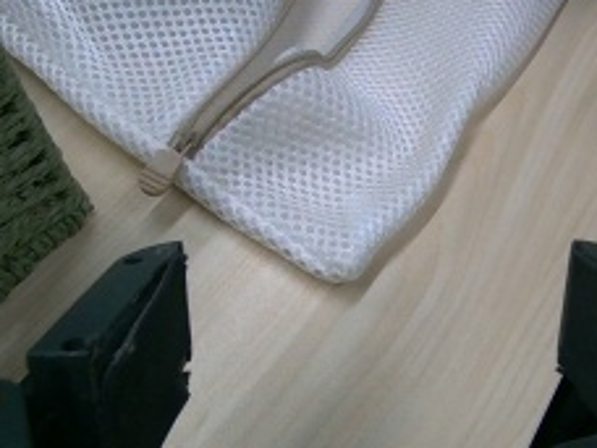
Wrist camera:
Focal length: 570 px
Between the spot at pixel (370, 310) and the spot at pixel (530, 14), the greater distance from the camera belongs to the spot at pixel (530, 14).
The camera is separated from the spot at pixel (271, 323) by 7 inches.
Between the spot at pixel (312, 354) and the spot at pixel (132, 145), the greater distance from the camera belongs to the spot at pixel (132, 145).
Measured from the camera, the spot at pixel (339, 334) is 7 inches away.
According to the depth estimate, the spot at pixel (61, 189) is 7 inches from the camera.
